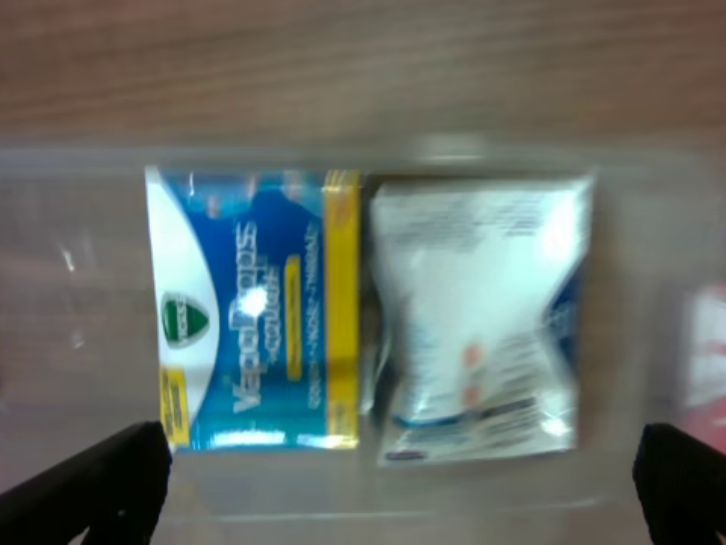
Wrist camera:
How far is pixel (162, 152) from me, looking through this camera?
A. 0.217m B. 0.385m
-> A
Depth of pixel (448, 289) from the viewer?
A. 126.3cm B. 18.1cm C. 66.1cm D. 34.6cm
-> B
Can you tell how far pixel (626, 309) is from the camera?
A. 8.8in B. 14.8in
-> A
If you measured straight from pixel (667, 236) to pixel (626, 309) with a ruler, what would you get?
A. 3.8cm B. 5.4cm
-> A
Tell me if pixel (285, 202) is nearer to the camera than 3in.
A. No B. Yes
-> A
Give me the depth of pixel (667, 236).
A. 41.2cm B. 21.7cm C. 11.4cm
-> B
